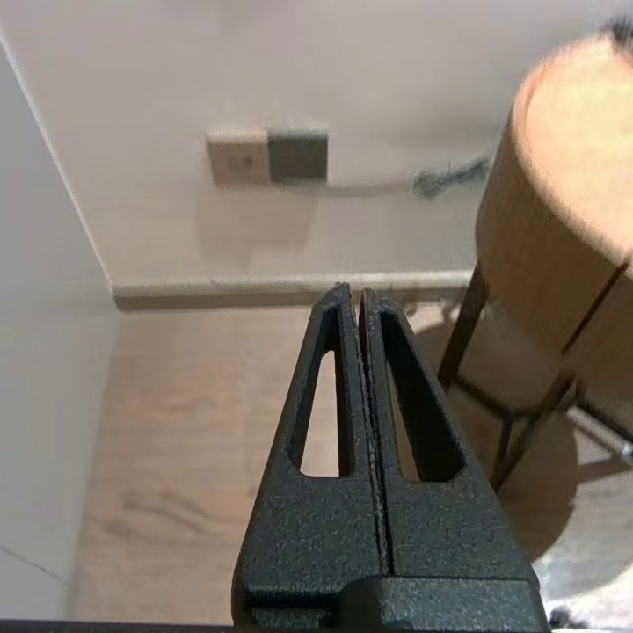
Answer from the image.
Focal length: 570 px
Q: How long is the wall socket at pixel (259, 156), as best you can tell? (in m) Reply in plain English.
A: The longest visible dimension of the wall socket at pixel (259, 156) is 0.172 m.
Q: How far away does the wall socket at pixel (259, 156) sit from the point where this was shot? (in m) Reply in plain English.
A: The wall socket at pixel (259, 156) lies at roughly 0.834 m from the camera.
